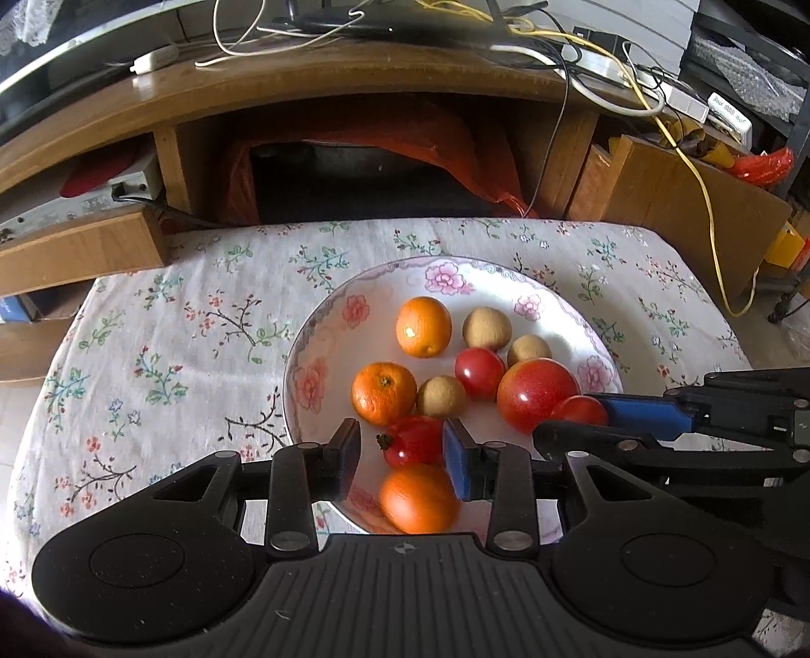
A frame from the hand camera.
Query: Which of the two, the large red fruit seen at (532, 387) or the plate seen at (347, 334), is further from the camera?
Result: the plate
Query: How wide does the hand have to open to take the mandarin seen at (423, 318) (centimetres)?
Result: 3.1 centimetres
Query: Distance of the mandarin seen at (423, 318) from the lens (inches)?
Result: 8.1 inches
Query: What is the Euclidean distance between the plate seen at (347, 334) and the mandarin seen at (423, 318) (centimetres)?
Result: 4.5 centimetres
